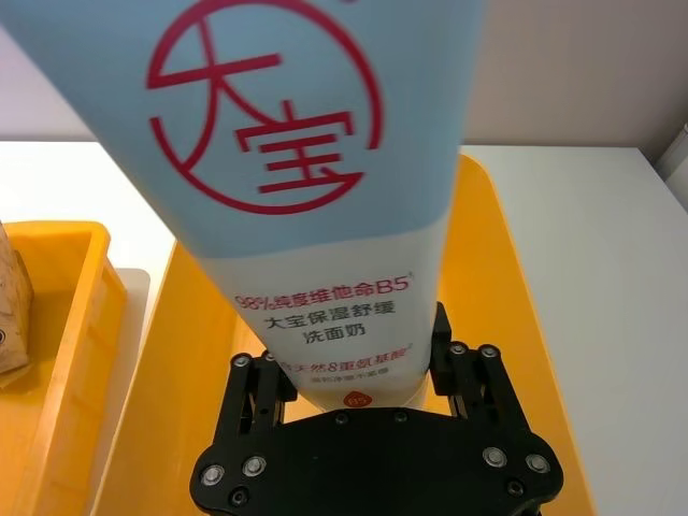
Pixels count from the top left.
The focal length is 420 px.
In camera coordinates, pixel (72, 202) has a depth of 40 centimeters.
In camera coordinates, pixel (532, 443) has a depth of 11 centimeters.
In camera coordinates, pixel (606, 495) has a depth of 30 centimeters.
